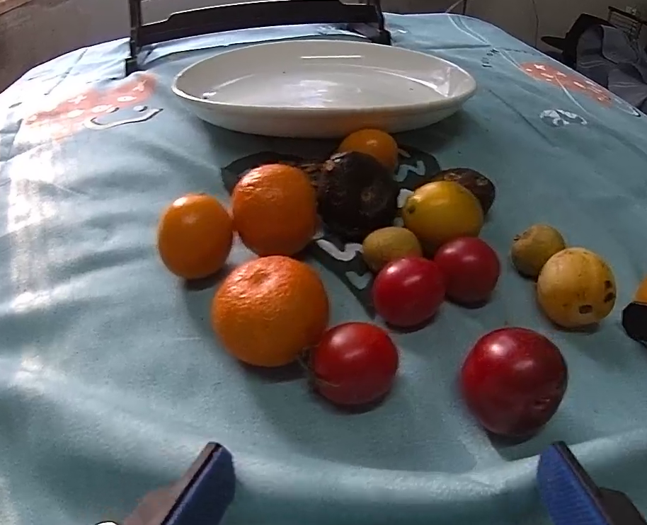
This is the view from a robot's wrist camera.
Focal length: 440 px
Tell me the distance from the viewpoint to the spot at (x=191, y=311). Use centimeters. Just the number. 19.2
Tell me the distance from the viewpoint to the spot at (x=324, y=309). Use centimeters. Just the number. 16.2
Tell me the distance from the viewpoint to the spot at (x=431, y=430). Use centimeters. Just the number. 14.6
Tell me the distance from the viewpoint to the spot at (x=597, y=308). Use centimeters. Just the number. 16.9
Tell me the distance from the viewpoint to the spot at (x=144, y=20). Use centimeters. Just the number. 100.7
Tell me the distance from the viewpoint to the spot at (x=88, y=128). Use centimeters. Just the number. 35.2
